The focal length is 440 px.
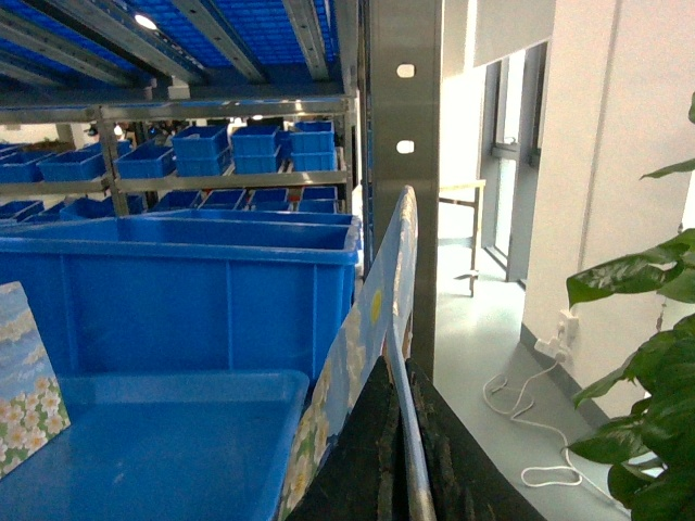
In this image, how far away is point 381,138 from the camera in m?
0.317

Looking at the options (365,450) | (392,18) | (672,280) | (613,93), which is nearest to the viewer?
(365,450)

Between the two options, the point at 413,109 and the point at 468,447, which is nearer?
the point at 468,447

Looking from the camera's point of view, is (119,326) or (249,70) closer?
(119,326)

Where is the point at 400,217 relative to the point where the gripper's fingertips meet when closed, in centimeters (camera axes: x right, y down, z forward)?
(0.6, -4.0, 4.5)

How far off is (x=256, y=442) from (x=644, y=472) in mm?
1062

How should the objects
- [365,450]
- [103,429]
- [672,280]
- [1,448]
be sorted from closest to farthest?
[365,450]
[1,448]
[103,429]
[672,280]

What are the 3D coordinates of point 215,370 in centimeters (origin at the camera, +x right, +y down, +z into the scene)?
(-16.4, 12.1, 50.6)

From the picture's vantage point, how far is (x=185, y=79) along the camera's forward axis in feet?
3.157

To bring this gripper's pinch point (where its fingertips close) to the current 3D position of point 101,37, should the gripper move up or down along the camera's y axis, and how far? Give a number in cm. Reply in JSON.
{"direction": "up", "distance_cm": 43.4}

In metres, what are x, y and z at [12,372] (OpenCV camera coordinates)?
(-0.313, 0.097, 0.393)

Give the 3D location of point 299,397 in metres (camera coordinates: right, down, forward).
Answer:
(-0.059, 0.137, 0.456)

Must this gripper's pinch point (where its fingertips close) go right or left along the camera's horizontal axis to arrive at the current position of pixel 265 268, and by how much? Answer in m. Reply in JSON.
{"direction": "left", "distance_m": 0.110}

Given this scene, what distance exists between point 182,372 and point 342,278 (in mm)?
216

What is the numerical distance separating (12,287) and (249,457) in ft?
0.918

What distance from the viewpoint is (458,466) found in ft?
0.218

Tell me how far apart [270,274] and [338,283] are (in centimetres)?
7.7

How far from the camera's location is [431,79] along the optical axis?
0.305 metres

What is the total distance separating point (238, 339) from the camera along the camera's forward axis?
0.507m

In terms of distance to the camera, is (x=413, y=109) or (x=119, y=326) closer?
(x=413, y=109)

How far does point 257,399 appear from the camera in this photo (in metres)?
0.490

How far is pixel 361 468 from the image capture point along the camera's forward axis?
0.065 meters

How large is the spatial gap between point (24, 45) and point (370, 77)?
73.7cm

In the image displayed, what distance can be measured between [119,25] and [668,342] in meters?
1.125

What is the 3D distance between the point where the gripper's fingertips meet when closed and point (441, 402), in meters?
0.023

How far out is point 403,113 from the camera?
311mm

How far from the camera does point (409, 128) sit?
1.031ft
